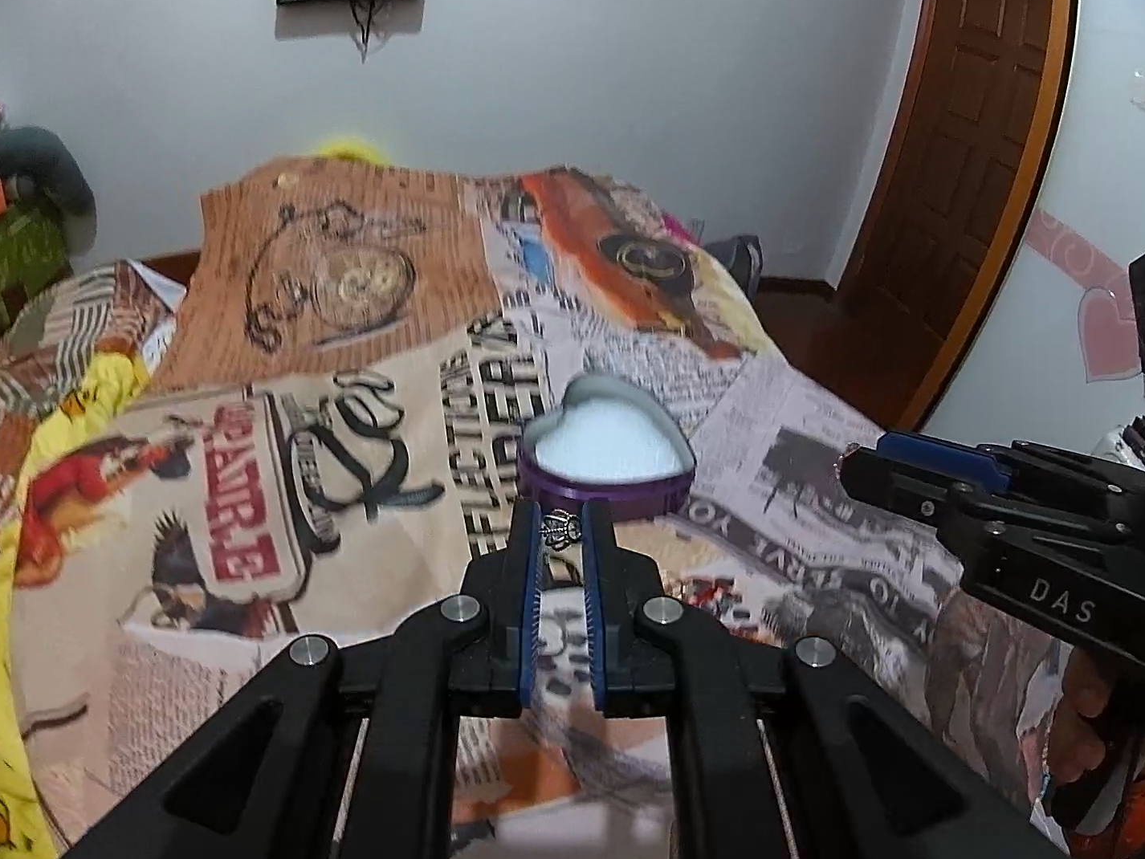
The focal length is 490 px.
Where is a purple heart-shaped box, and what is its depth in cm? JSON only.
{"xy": [653, 497], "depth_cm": 26.7}
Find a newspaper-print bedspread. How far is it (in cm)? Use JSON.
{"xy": [234, 519], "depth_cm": 22.2}
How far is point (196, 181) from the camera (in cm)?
105.6
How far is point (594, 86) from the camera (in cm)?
129.5
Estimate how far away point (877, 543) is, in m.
0.251
